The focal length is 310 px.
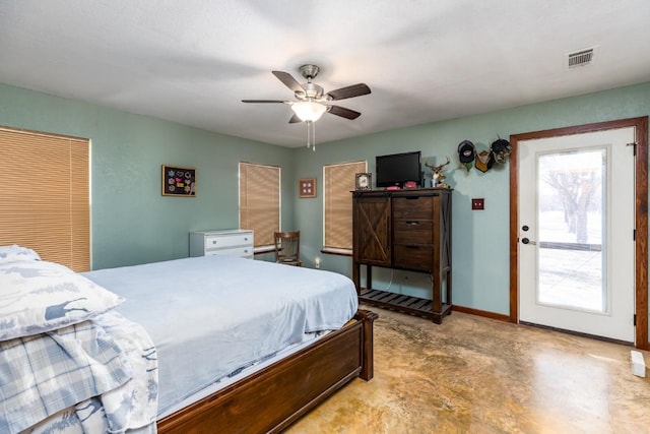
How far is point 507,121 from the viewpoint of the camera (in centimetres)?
345

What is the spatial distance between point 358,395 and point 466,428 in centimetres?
68

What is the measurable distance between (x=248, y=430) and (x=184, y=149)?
343cm

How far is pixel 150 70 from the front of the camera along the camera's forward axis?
2.47 m

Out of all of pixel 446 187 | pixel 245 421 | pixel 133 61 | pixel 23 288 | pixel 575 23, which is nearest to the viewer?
pixel 23 288

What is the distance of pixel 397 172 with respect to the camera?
4.08 metres

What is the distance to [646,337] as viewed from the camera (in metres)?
2.79

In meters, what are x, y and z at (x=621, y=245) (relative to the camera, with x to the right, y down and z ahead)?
(2.76, 0.26, 2.90)

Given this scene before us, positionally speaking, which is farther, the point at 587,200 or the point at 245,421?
the point at 587,200

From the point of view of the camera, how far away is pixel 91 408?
40.9 inches

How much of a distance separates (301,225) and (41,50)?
3881 mm

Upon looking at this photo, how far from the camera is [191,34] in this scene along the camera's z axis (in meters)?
1.97

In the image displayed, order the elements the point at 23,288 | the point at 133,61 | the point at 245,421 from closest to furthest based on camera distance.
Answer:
the point at 23,288 < the point at 245,421 < the point at 133,61

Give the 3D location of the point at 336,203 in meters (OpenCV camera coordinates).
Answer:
(0.19, -0.21, 4.96)

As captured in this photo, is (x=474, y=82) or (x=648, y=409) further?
(x=474, y=82)

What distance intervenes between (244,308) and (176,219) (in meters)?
2.75

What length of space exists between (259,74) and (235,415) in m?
2.36

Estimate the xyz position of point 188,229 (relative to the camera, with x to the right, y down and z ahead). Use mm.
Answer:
(-1781, 159, 4055)

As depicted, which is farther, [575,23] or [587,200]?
[587,200]

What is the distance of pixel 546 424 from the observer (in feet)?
6.08

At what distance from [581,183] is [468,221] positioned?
112 cm

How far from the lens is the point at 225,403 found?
4.67 feet

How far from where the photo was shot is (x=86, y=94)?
2.94 metres
